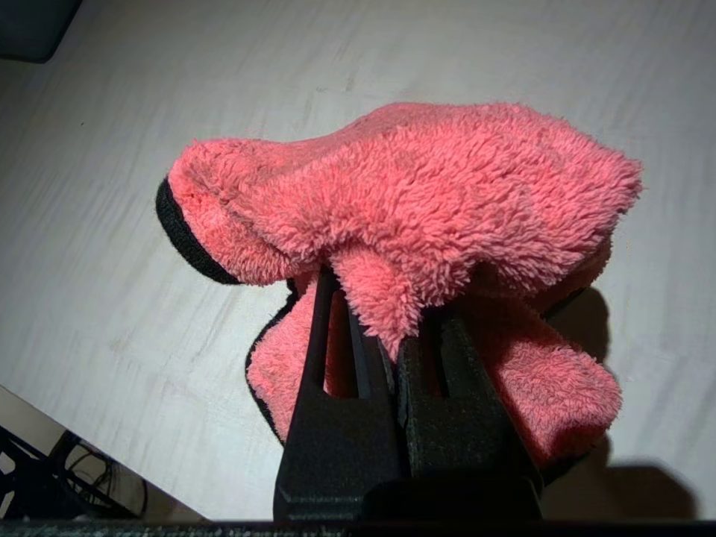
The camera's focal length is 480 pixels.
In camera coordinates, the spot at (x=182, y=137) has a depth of 18 in.
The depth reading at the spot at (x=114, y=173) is 18 in.
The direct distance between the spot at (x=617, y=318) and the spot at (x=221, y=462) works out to 11 in.
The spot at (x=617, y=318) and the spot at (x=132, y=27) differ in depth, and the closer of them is the spot at (x=617, y=318).
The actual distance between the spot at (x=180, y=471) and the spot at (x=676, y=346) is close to 13 in.
